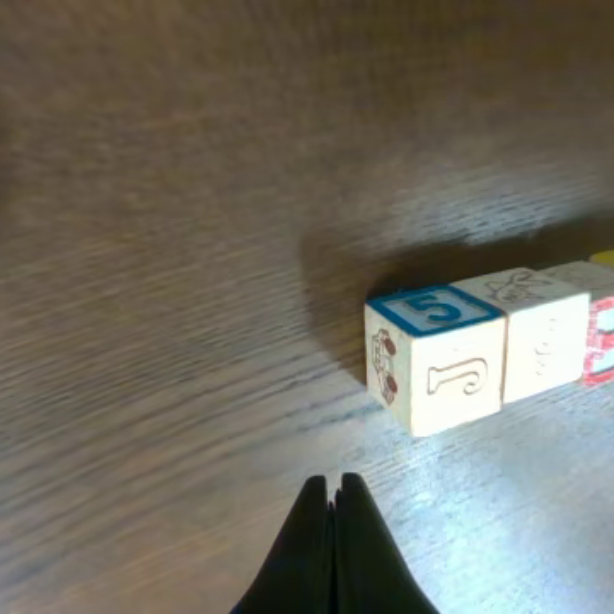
- Determine the axial distance between the fingertips and the pale block @ (539, 301).
a. 38 millimetres
b. 73 millimetres
- b
- Tell me which way, left or right, the TCP should go for the pale block @ (539, 301).
a. right
b. left
- a
